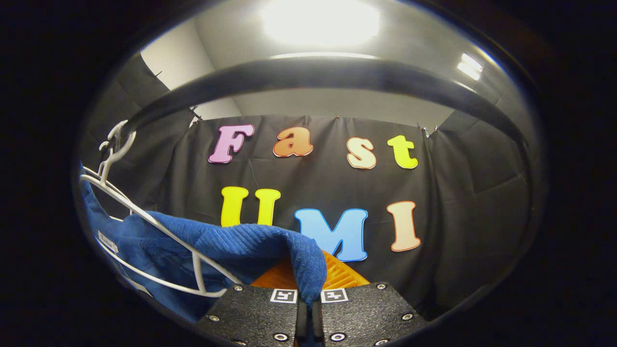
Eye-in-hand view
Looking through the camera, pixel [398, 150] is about 33.0 in away.
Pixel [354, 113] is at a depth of 94.6 in.
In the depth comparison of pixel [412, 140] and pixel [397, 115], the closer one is pixel [412, 140].
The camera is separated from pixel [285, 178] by 29.8 in.
